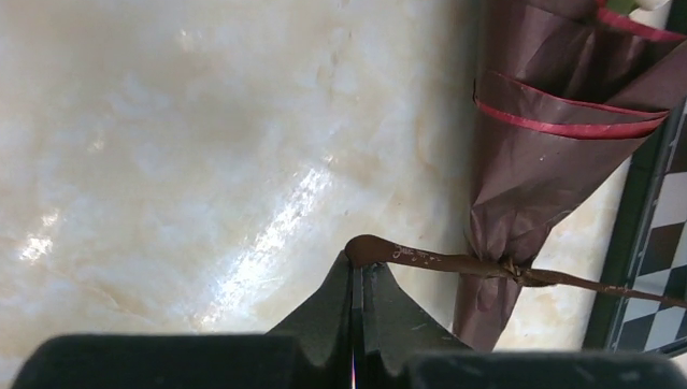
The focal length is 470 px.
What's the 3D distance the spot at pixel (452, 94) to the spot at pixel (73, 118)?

0.156 metres.

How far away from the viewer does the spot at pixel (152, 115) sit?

0.172 metres.

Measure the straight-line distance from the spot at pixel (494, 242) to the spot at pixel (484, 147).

0.048 metres.

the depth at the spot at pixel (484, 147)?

0.196 metres.

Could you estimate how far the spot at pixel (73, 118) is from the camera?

0.163 metres.

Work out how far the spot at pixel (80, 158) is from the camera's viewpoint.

0.167 metres.

